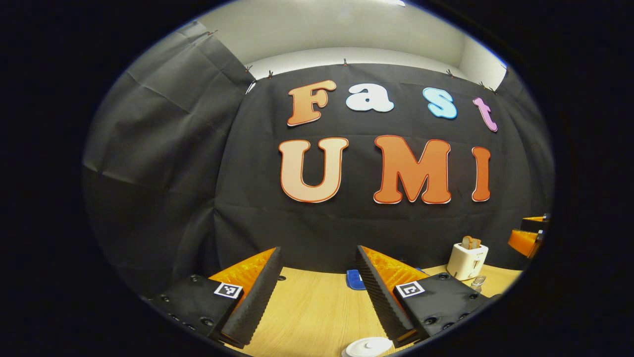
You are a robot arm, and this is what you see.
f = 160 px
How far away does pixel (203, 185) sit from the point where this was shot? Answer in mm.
Approximately 616 mm.
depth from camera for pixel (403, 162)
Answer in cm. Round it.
61 cm.
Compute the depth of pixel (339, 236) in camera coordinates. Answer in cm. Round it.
65 cm from the camera.
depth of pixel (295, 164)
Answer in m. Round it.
Somewhere near 0.74 m.
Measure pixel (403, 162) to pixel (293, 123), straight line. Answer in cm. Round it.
Around 59 cm.
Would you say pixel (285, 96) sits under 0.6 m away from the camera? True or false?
false
